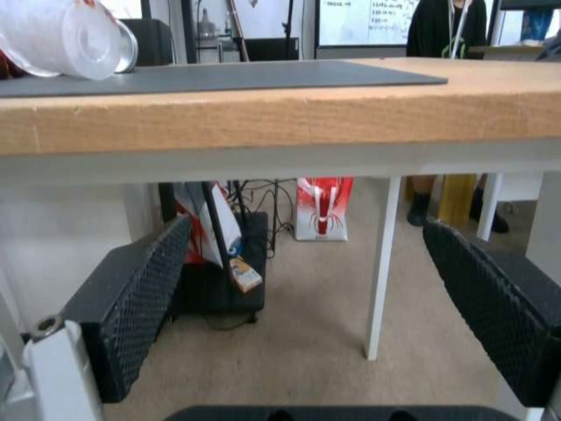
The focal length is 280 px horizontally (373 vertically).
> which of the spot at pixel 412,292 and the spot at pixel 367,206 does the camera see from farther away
The spot at pixel 367,206 is deeper.
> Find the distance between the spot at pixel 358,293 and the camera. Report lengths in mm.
Roughly 1269 mm from the viewpoint.
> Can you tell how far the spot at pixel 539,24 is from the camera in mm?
1060 mm from the camera.
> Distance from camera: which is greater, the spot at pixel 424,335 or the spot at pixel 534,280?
The spot at pixel 424,335 is deeper.
